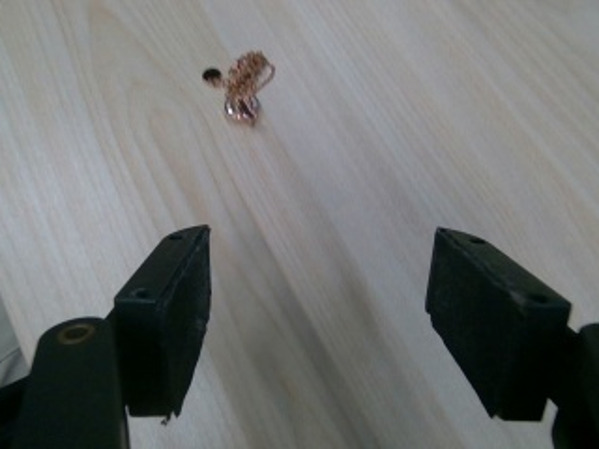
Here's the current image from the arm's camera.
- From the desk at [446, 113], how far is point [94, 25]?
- 13.8 cm
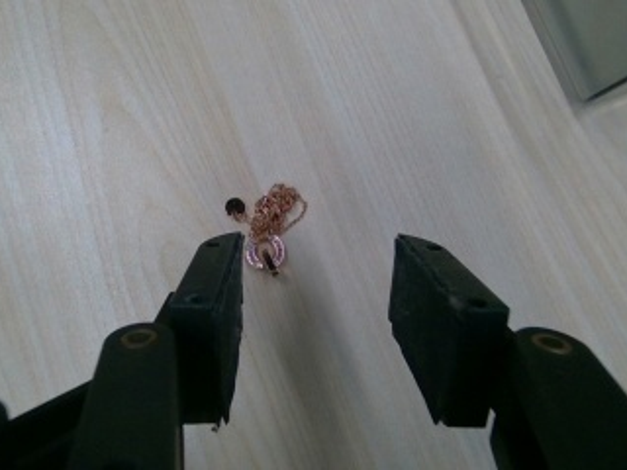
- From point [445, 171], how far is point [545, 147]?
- 3.7 cm
